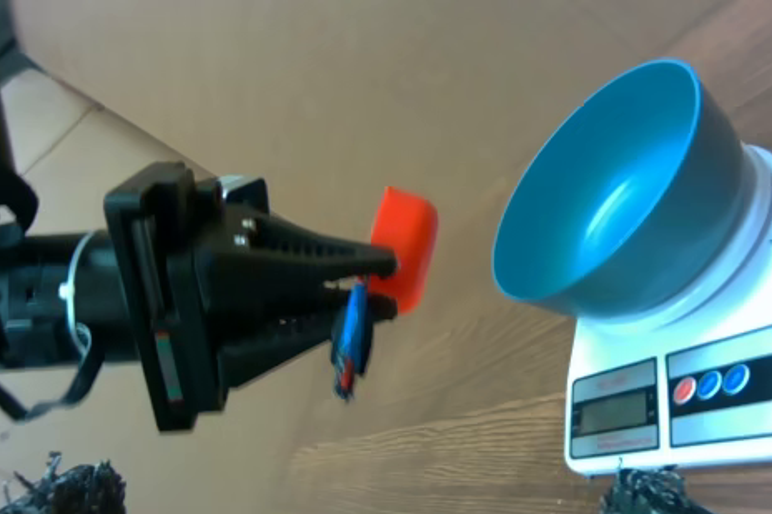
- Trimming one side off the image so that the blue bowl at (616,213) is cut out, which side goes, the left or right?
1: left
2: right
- 2: right
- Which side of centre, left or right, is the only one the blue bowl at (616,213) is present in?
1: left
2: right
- 2: right
